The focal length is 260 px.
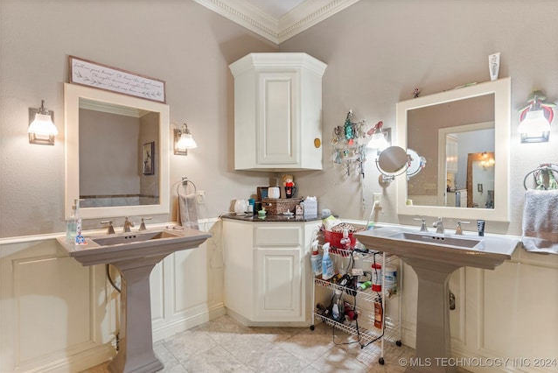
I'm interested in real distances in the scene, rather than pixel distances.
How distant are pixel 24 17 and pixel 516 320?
3558 millimetres

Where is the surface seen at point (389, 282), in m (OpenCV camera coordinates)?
(0.84, 0.73, 1.98)

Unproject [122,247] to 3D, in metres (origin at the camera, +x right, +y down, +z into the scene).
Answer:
(-0.90, 0.35, 1.50)

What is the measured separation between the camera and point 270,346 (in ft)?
6.65

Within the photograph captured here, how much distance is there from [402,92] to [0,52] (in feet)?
8.87

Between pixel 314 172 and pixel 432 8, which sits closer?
pixel 432 8

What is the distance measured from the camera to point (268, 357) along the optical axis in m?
1.89

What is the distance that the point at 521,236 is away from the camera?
1.59 meters

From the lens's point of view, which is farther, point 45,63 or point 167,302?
point 167,302

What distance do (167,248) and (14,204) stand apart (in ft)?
3.09

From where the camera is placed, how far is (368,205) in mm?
2307

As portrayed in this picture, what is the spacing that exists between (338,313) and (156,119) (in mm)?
2217

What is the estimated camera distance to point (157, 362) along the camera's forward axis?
177 cm

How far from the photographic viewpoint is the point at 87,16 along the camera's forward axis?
182 centimetres

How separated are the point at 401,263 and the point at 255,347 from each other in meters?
1.32

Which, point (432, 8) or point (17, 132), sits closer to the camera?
point (17, 132)

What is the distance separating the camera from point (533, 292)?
1.55 m

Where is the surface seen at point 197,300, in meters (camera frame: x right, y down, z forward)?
(-0.74, 1.03, 2.35)

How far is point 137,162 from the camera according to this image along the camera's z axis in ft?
6.85

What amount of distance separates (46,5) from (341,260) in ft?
9.43

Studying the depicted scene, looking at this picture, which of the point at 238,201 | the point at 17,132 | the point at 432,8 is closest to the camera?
the point at 17,132

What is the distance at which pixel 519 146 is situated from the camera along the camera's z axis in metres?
1.62

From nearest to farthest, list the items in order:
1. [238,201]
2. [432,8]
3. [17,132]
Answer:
[17,132] → [432,8] → [238,201]
